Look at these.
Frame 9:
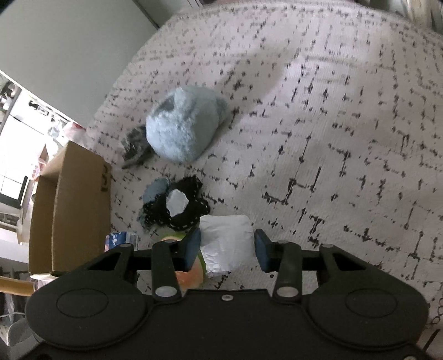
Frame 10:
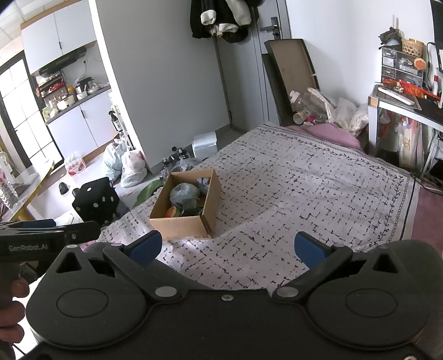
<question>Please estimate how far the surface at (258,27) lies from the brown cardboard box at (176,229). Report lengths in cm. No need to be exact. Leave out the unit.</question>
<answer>142</answer>
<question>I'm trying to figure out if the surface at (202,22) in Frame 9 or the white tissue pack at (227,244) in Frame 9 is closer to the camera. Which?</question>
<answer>white tissue pack at (227,244) in Frame 9</answer>
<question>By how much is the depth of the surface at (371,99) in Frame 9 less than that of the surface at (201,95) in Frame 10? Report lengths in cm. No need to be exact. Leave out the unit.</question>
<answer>154</answer>
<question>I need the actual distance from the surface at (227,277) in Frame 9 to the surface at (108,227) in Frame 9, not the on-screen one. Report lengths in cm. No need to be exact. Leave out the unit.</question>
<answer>20</answer>
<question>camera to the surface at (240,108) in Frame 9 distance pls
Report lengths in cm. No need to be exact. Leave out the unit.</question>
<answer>24</answer>
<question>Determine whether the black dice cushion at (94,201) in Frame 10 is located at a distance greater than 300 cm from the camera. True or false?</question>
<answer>False.</answer>
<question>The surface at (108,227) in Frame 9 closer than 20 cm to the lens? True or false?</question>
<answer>False.</answer>
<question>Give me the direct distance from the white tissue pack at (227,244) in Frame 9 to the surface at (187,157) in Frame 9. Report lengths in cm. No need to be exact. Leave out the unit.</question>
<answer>12</answer>
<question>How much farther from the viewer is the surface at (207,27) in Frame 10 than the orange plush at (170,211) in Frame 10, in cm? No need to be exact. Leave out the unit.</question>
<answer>66</answer>
